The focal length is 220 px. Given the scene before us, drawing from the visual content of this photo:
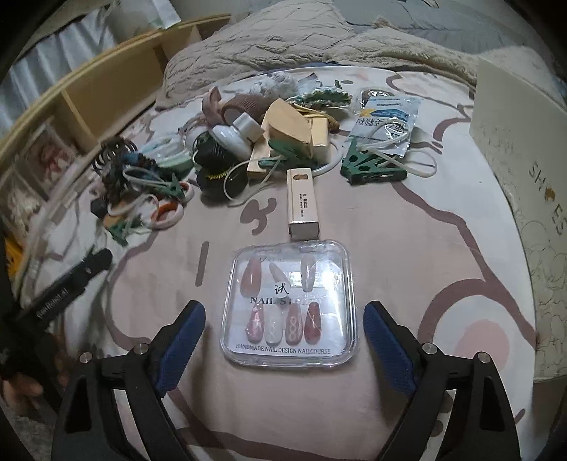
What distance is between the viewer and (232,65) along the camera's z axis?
42.1 cm

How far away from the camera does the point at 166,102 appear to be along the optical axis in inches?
15.91

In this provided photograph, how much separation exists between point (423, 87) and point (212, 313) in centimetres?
45.9

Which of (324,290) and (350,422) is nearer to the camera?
(350,422)

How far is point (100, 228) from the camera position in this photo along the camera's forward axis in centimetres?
21.6

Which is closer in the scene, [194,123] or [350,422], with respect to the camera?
[350,422]

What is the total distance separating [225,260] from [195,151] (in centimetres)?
15.5

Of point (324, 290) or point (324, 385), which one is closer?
point (324, 385)

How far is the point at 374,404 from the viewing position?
0.083 metres

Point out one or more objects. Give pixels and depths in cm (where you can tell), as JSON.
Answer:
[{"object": "clear nail case", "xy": [289, 307]}, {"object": "slim cream box", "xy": [303, 202], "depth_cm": 14.3}, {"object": "pale shoe box", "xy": [521, 170]}]

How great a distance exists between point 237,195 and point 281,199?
0.044 m

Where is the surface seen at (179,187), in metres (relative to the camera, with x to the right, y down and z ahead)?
(-0.104, -0.057, 0.193)

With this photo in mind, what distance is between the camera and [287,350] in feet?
0.357

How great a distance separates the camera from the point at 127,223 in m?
0.190

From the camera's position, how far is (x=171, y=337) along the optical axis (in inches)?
3.05

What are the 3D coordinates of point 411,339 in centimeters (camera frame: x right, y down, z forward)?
(5.1, 3.9, 7.2)

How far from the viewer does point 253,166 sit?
18.6 cm

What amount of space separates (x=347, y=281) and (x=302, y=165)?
0.108 meters
